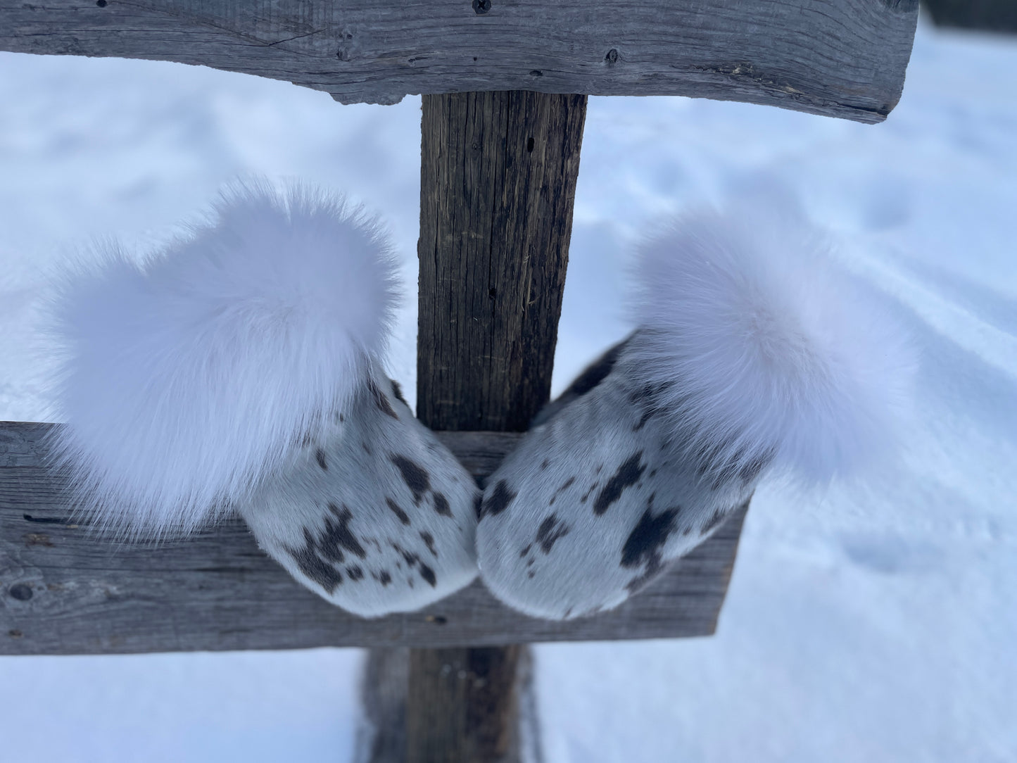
The pair of fur mittens seen at (x=384, y=486) lies at roughly 48 cm from the camera.
The spotted seal fur mitten seen at (x=694, y=414) lies at roughly 47 cm from the camera.
The white fur tuft seen at (x=217, y=353) lies at roughly 42 cm from the camera.
The spotted seal fur mitten seen at (x=694, y=414) is approximately 14 cm in width.
The longest visible dimension of the spotted seal fur mitten seen at (x=694, y=414) is 28 cm.
